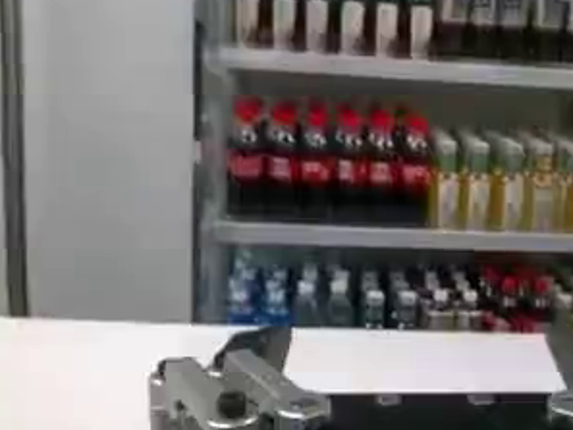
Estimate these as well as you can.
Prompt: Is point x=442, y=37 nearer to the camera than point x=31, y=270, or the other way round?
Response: Point x=442, y=37

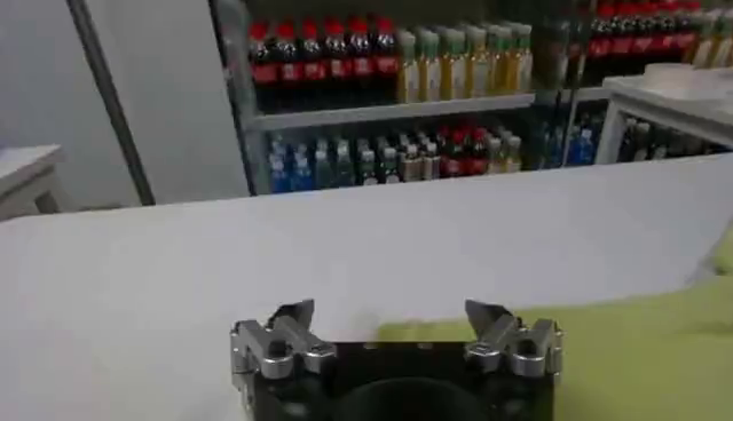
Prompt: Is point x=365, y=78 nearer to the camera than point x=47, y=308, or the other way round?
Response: Point x=47, y=308

